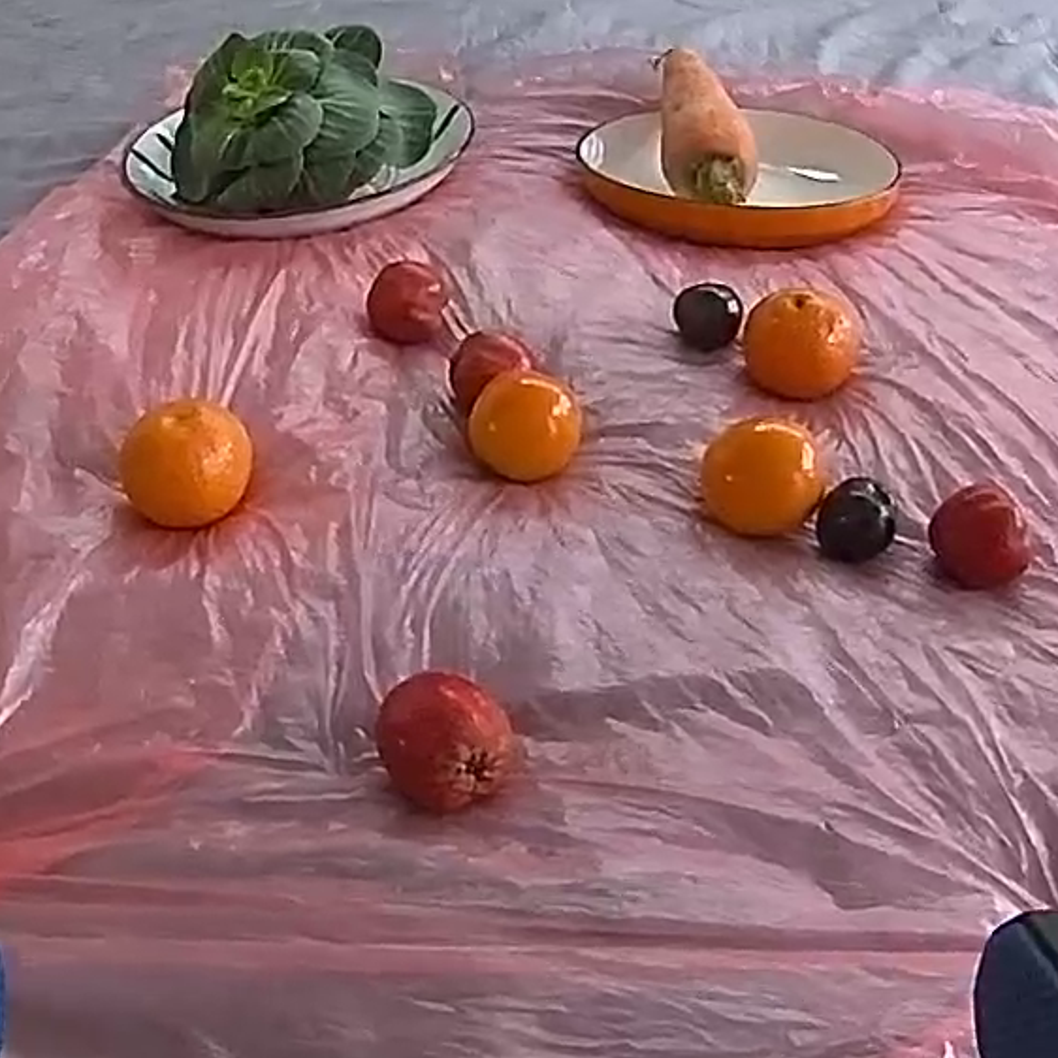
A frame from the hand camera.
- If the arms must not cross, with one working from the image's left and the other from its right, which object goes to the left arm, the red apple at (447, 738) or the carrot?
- the red apple
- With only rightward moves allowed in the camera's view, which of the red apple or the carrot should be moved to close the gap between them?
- the red apple
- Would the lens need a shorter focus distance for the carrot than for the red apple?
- no
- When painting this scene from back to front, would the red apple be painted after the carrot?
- yes
